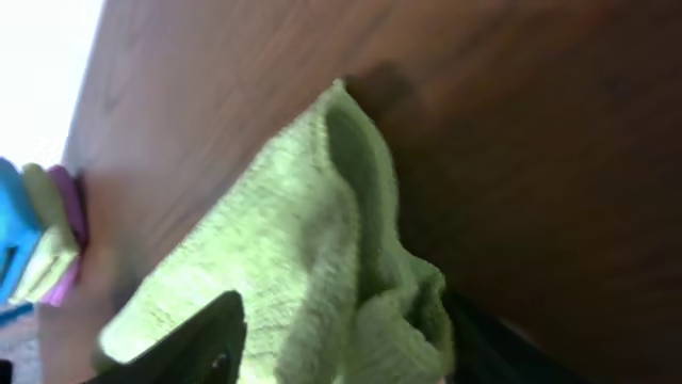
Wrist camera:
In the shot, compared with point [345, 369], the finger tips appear higher.
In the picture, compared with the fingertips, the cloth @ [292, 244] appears higher.
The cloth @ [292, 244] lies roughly 2.6cm from the fingertips.
